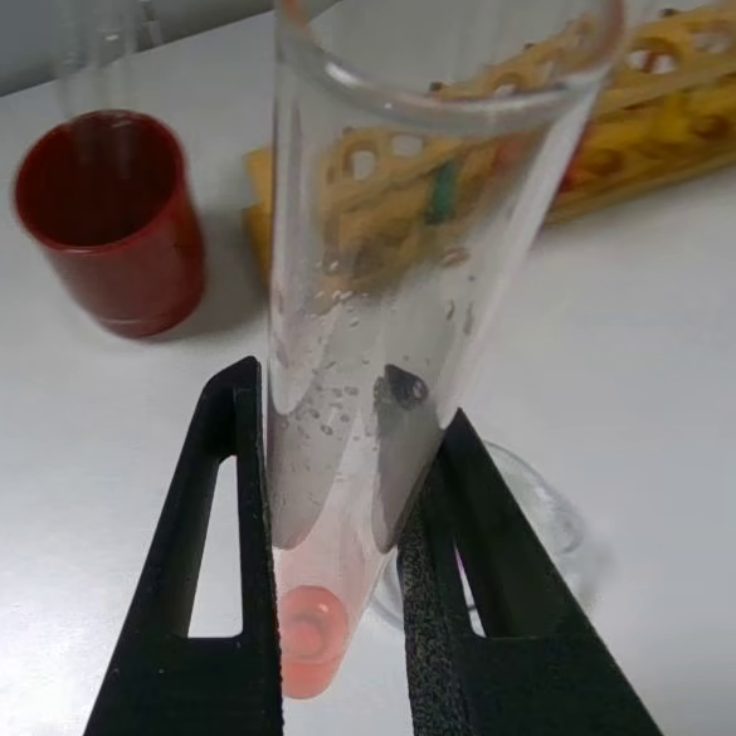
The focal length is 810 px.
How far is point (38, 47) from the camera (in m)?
0.51
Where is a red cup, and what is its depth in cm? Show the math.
Position in the image: (102, 186)
Opposite edges: (83, 114), (134, 336)
Apparent size = √((134 - 83)² + (336 - 114)²) = 228 px
Real size ≈ 11.0 cm
Depth = focal length × real size / apparent size = 810 × 11.0 / 228 = 39.1 cm
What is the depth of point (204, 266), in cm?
43.3
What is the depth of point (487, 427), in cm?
39.5
